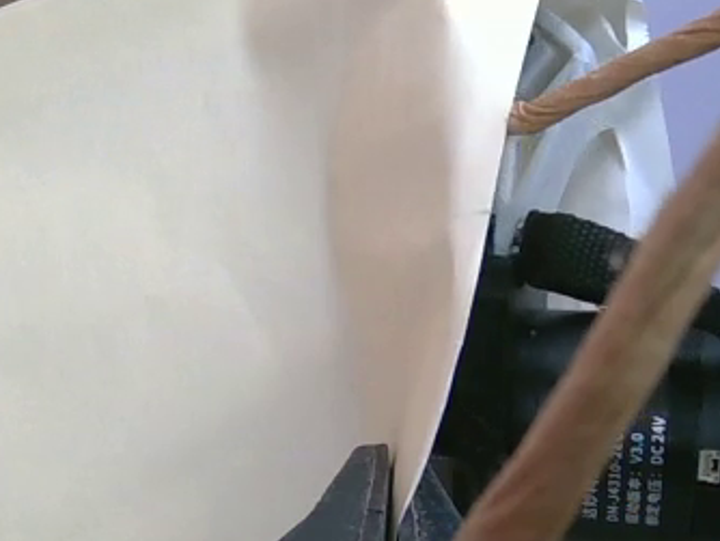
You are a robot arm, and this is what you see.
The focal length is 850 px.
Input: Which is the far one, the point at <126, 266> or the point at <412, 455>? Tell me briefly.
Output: The point at <126, 266> is farther.
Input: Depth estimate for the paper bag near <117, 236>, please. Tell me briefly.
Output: 19.6cm.
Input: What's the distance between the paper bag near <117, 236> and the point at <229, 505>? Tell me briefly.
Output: They're about 6.9cm apart.
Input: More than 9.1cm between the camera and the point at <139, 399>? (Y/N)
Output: Y
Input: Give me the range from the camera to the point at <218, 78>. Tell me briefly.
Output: I'd estimate 19.0cm.
